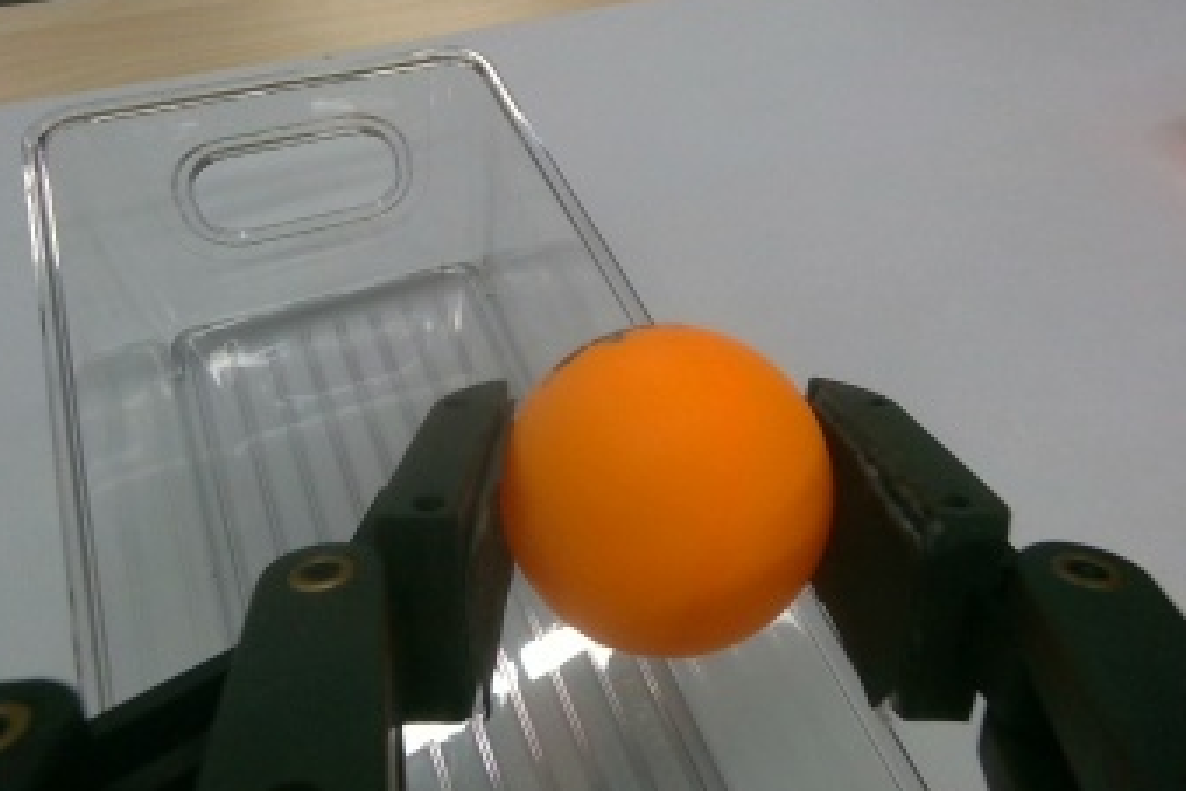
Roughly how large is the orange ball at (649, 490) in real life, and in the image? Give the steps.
Real span: about 3.4 cm
Opposite edges: (502, 490), (830, 490)
Span in pixels = 830 - 502 = 328 px
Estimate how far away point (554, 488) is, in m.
0.071
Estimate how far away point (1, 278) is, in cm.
21.7
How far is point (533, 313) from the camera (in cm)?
23.3
